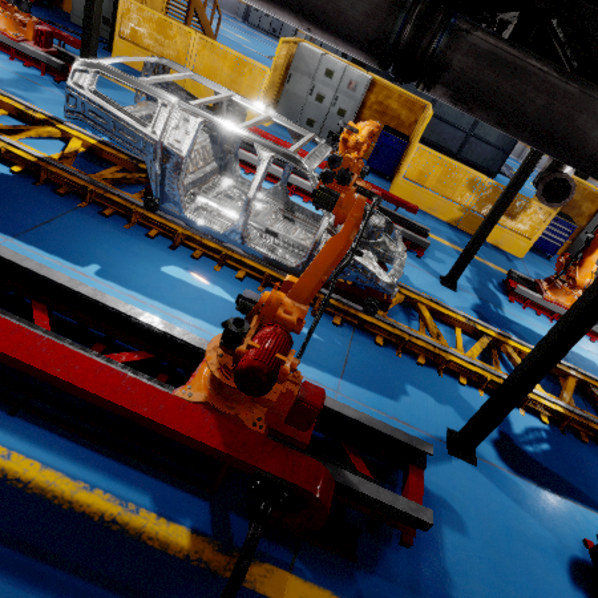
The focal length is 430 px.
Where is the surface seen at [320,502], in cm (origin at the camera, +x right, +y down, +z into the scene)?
(18, 150, 328)

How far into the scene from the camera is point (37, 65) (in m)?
8.75

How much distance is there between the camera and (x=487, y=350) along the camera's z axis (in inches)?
265

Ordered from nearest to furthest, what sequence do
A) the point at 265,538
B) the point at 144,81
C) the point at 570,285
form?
1. the point at 265,538
2. the point at 144,81
3. the point at 570,285

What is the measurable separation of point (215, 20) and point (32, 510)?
25.3 metres

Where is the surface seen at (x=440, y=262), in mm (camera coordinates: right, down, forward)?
(3039, -793, 8755)

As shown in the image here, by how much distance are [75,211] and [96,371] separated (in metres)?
3.21

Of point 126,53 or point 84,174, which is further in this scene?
point 126,53

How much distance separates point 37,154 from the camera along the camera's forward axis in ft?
19.7

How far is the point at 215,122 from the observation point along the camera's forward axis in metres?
4.94

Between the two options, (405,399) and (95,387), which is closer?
(95,387)

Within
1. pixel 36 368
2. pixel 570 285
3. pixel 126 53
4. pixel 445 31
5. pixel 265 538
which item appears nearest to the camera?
pixel 445 31

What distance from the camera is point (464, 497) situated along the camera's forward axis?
4.40 m

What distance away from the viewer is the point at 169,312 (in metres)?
4.98

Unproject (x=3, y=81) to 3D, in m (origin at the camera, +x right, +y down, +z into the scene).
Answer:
(-5.17, -3.87, 7.88)

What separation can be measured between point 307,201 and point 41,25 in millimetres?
6239

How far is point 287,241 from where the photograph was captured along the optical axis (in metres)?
6.23

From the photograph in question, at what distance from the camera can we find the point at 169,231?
6.02 metres

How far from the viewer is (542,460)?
522 centimetres

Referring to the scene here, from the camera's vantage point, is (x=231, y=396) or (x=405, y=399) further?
(x=405, y=399)

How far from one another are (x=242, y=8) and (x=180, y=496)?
1156 inches

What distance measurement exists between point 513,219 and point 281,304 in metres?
9.13

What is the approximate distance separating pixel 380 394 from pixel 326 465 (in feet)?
5.40
